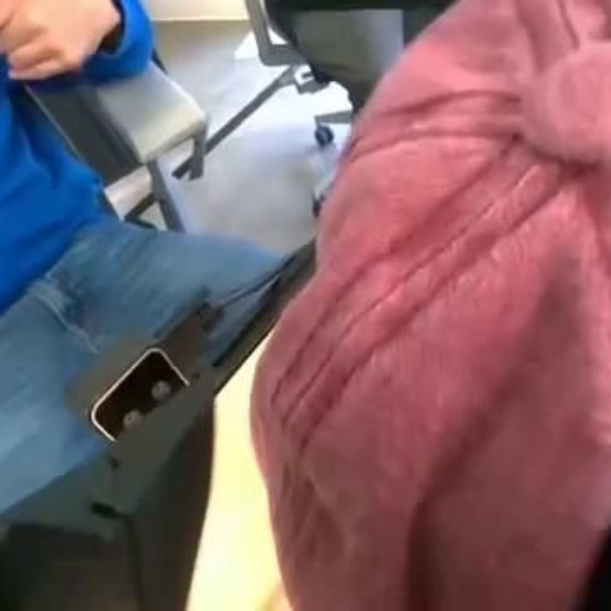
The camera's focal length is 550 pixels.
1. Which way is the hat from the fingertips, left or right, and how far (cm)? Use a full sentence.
The lateral shift required before the jaws line up with the hat is 1.4 centimeters right.
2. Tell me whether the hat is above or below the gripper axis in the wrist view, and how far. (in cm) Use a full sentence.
According to the wrist camera, the hat sits relative to the claw's center line at 2.4 centimeters up.
